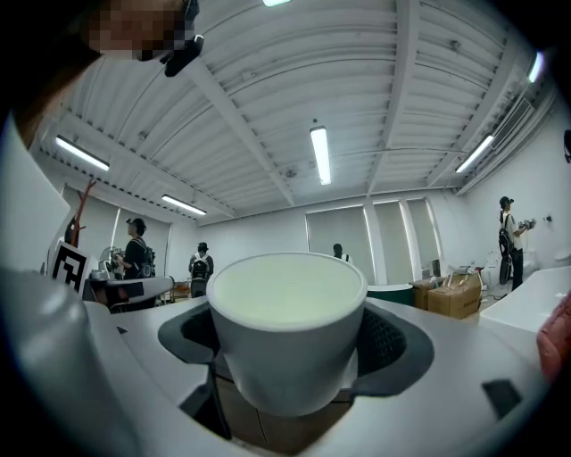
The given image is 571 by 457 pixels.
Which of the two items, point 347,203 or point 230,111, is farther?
point 347,203

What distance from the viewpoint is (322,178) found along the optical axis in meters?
2.665

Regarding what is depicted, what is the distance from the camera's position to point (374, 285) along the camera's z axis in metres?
3.393

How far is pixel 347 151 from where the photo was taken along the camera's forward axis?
97.72 inches

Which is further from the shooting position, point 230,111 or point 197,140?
point 197,140

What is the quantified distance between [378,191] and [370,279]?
2676 mm

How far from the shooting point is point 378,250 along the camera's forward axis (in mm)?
3498

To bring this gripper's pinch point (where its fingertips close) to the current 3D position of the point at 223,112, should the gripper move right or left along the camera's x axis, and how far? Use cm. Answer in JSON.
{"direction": "left", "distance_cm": 84.6}

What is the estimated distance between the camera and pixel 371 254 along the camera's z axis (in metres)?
3.648

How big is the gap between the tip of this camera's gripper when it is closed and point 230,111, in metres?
2.307

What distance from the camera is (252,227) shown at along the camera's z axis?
4.964m

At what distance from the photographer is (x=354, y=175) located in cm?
325.7

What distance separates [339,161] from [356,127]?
91.4 centimetres

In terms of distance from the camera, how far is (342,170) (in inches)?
122.19

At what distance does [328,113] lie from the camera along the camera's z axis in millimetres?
1719

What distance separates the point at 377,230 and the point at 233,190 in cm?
449.3

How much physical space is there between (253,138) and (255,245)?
3504 mm

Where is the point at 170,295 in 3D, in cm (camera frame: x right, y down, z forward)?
(-430.0, 254.9, 376.5)

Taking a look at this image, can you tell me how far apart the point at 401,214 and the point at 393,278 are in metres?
2.002

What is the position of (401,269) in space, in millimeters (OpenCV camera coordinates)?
(3426, 1245, 3198)

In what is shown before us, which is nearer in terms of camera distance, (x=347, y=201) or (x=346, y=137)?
(x=346, y=137)

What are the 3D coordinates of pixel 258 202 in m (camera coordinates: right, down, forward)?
(-0.973, -0.861, 4.513)

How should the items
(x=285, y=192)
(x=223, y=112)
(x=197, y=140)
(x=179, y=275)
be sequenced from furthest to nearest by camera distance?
(x=179, y=275) → (x=285, y=192) → (x=197, y=140) → (x=223, y=112)

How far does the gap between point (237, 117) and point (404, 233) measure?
507.8 cm

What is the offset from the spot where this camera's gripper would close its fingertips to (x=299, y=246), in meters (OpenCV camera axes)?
(0.417, 0.582, 4.231)

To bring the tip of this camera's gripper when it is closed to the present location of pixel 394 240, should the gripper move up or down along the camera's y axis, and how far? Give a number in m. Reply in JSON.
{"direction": "down", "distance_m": 0.352}

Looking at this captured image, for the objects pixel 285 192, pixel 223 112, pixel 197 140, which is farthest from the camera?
pixel 285 192
